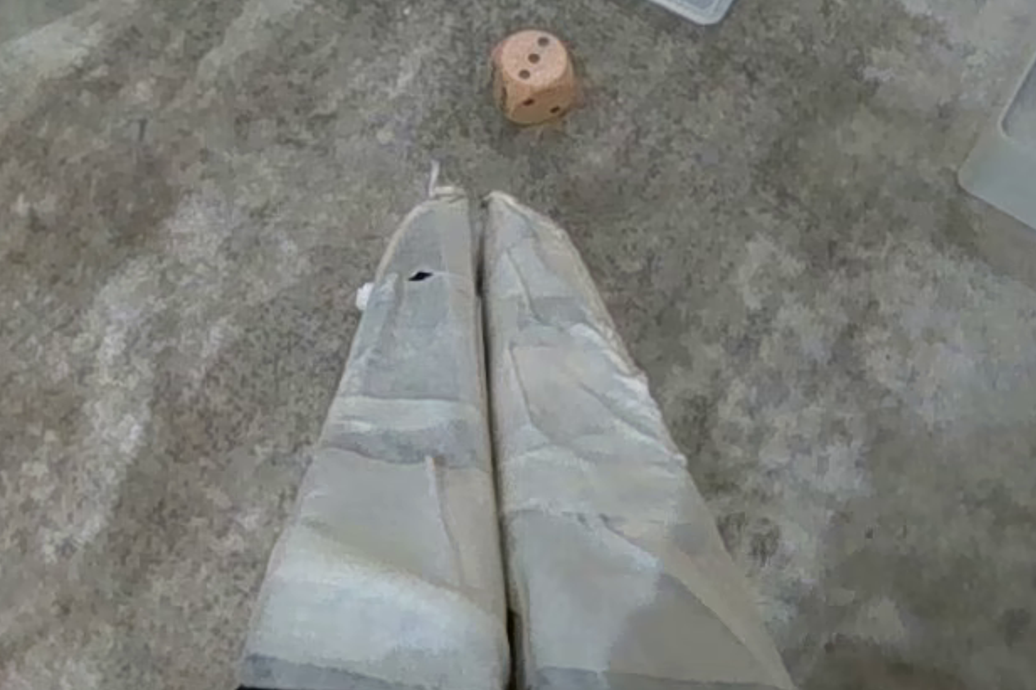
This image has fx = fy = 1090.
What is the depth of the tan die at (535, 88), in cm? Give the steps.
Actual span ≈ 6.5 cm
Edges: (524, 31), (543, 124)
Apparent span = √((543 - 524)² + (124 - 31)²) = 95 px
Distance from the camera = focal length · actual span / apparent span = 1090 · 6.5 / 95 = 74.6 cm
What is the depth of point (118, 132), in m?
0.784
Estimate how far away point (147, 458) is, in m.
0.695
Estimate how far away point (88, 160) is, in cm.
77.6
